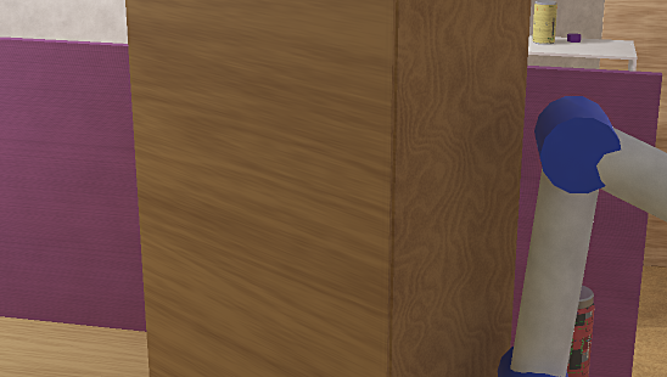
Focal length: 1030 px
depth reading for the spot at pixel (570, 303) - 1.04 metres
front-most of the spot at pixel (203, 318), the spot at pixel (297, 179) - the spot at pixel (297, 179)
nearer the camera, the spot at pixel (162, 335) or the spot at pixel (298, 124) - the spot at pixel (298, 124)
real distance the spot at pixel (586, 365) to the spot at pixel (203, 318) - 0.55 metres
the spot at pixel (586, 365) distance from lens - 1.45 metres
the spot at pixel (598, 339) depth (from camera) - 1.76 metres
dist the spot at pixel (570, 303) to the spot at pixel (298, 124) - 0.33 metres
